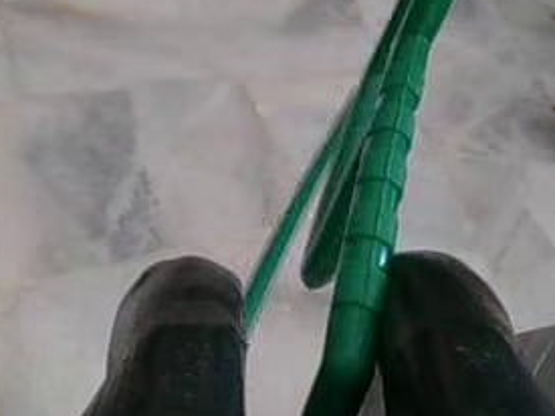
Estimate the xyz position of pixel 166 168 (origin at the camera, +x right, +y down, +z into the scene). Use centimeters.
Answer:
(-14.4, -5.0, 106.3)

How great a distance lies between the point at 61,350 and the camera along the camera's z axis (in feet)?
2.87

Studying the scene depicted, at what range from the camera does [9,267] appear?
90.5cm

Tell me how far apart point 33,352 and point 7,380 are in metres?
0.04

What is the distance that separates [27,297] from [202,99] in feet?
1.32

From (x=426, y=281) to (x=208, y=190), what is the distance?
99.2 cm

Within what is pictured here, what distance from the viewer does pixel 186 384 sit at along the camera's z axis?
0.07 m

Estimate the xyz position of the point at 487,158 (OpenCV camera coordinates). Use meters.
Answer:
(0.332, -0.077, 1.319)

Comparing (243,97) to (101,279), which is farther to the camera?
(243,97)

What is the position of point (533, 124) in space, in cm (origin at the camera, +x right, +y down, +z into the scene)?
(43.2, -14.0, 140.9)

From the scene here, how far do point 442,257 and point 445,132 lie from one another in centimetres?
125.4

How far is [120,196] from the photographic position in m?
1.01

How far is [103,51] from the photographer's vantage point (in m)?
1.13

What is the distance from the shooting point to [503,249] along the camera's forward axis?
1.22m

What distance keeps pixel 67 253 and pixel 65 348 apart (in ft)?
0.39

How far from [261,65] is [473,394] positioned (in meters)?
1.19

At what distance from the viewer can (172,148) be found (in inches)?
42.75

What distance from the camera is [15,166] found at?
0.98 m

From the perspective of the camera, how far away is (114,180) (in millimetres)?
1021
